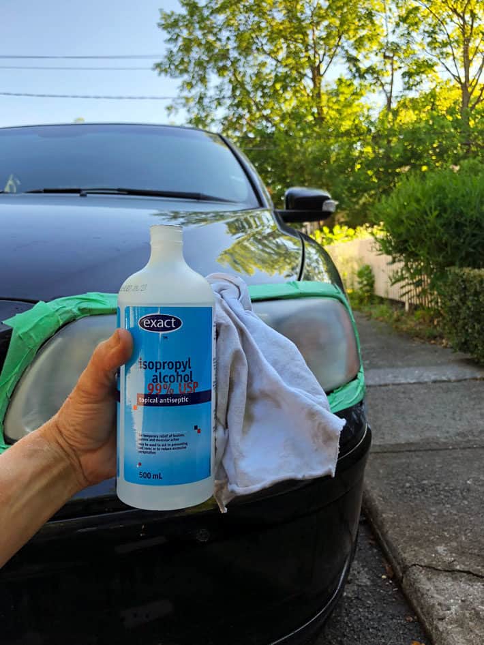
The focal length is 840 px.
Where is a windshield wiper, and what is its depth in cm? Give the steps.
Pixel: (133, 191)
Edge pixels: (24, 191), (229, 200)
Size in the image = sqrt((229 - 24)^2 + (200 - 191)^2) = 205 px
Real size: about 50.8 cm
Depth = focal length * real size / size in the image = 840 * 50.8 / 205 = 208.2 cm
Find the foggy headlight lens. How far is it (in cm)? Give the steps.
Pixel: (86, 333)
Edge pixels: (18, 384), (350, 327)
Size in the image = sqrt((350 - 18)^2 + (384 - 327)^2) = 337 px
Real size: about 51.9 cm
Depth = focal length * real size / size in the image = 840 * 51.9 / 337 = 129.4 cm
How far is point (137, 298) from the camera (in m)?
1.13
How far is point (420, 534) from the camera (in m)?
2.01
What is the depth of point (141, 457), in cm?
113.4
